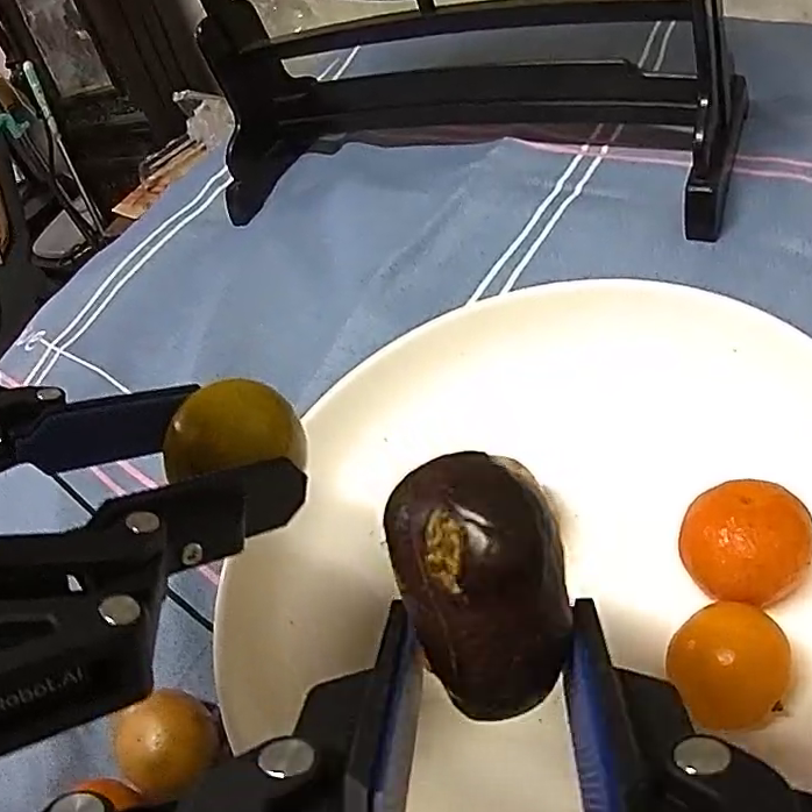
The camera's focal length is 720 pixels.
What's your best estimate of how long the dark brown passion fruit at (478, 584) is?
It's about 4 cm long.

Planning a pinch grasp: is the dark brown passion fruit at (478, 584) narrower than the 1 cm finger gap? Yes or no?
No.

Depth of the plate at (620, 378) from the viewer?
29 cm or so.

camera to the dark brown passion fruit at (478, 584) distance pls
The camera is 10 cm from the dark brown passion fruit at (478, 584).

